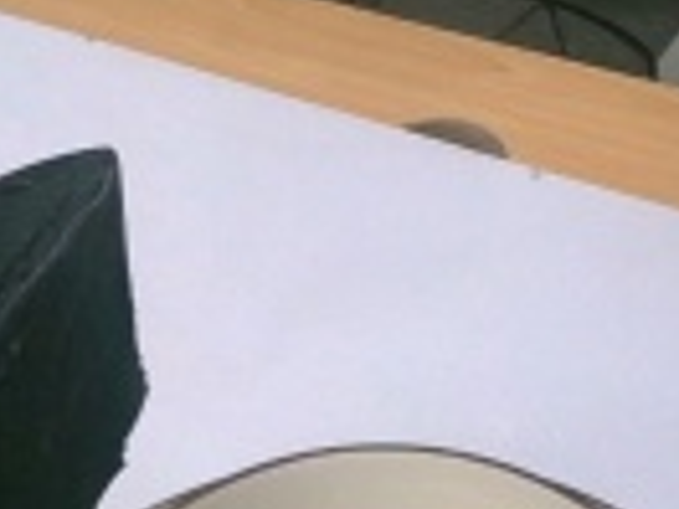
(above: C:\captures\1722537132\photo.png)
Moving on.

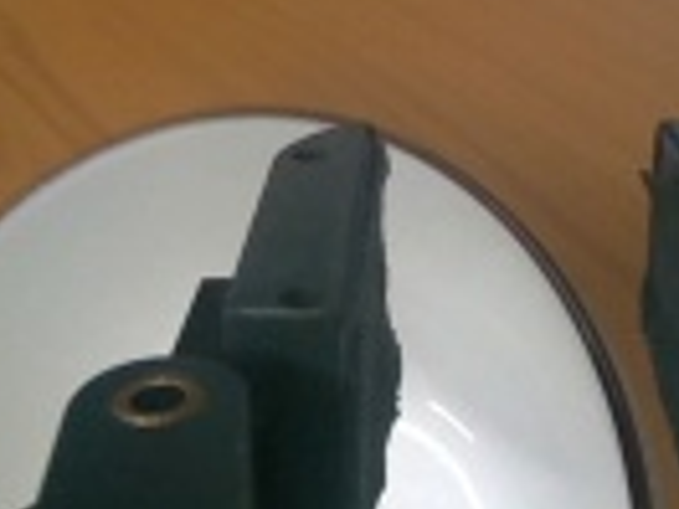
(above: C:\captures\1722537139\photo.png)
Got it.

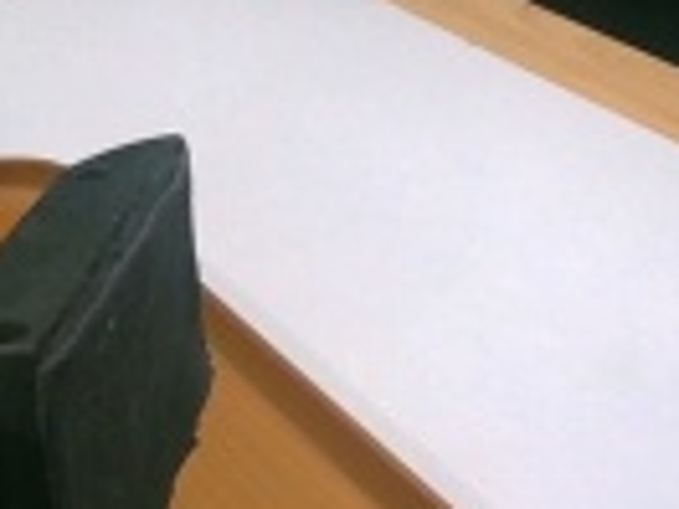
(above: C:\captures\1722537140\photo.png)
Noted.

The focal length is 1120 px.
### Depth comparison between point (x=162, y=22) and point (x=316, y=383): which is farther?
Point (x=162, y=22)

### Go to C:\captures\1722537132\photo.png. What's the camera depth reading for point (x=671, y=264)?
34 cm

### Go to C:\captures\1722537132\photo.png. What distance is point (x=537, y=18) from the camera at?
177 cm

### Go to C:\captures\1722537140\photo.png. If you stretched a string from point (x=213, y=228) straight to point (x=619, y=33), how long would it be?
145 cm

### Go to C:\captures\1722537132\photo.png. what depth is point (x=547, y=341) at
32 cm

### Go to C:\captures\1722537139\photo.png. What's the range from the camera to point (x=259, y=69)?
24 cm

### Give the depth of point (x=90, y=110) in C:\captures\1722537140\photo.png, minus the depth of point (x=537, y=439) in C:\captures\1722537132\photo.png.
20 cm

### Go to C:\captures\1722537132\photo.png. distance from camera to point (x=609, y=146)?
42 cm

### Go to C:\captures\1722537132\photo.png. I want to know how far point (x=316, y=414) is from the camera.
30 cm

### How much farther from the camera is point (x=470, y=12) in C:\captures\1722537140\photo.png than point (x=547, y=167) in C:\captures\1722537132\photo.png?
23 cm

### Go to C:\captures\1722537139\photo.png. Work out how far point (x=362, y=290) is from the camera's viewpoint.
8 cm

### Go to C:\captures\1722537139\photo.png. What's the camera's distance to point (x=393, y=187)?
14 cm

